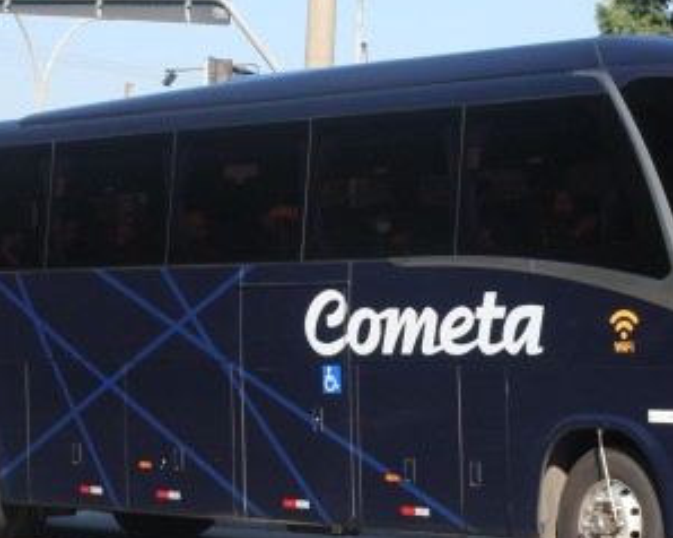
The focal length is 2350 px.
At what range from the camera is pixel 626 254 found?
15.2 m

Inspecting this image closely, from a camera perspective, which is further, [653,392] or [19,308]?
[19,308]

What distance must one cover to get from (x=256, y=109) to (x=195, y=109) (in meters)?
0.78

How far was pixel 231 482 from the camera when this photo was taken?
729 inches

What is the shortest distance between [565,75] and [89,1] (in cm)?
1730

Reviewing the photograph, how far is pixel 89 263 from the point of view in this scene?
65.0ft

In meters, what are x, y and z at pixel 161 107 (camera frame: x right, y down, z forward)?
(-1.43, -1.32, 19.32)

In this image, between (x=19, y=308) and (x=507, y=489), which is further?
(x=19, y=308)

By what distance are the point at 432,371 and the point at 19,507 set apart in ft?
19.5

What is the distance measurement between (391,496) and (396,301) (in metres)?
1.42

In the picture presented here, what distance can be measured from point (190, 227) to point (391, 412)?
2.66 meters

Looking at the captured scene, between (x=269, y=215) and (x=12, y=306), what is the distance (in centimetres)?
353

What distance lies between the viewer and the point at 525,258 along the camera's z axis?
52.2ft

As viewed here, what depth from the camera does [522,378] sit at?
16.1 meters

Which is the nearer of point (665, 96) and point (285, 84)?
point (665, 96)

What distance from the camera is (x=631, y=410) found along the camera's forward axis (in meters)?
15.3

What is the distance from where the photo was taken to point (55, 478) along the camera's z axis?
20.4 meters

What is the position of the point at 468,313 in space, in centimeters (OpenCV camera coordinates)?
(92, 31, 1638)

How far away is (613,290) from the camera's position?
15.3 meters

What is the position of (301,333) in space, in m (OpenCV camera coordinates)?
(-0.26, 0.48, 17.77)

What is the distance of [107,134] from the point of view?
19.9 meters
